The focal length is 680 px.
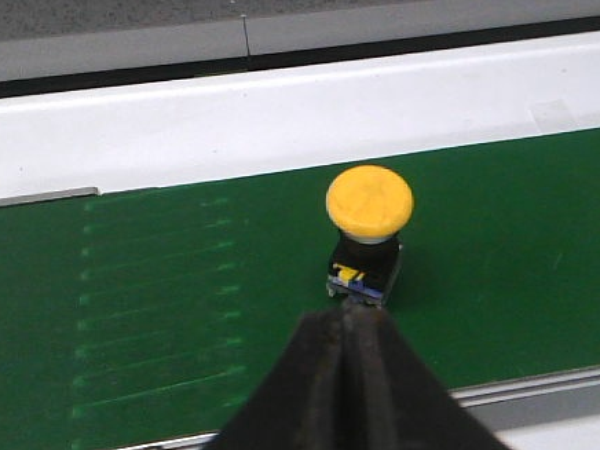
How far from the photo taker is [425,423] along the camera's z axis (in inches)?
2.97

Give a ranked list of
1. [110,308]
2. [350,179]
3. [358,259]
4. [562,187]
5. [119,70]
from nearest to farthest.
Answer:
[350,179] < [358,259] < [110,308] < [562,187] < [119,70]

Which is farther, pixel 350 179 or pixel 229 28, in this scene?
pixel 229 28

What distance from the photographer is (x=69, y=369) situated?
1.119 feet

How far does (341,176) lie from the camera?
0.307 m

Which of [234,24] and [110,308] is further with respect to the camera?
[234,24]

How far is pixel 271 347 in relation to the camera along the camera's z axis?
342 mm

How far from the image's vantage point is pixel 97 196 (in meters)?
0.402

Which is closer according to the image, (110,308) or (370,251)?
(370,251)

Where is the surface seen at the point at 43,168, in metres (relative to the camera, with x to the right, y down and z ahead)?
(-0.185, -0.041, 0.504)

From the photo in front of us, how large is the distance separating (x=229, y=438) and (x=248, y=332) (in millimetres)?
276

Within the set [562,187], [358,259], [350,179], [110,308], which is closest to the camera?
[350,179]

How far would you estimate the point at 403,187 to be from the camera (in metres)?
0.300

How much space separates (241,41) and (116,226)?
221mm

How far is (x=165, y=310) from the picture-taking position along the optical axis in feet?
1.172

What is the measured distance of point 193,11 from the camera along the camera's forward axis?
1.640 feet

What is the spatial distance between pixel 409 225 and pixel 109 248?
16.7 centimetres

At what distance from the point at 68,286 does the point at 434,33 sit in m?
0.364

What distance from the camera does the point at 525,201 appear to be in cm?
38.8

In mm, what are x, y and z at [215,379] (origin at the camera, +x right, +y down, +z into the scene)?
(-41, 74, 334)

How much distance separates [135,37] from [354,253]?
293 millimetres

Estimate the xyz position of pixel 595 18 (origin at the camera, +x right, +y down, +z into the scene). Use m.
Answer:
(0.257, -0.180, 0.576)

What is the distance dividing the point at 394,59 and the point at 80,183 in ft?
0.879
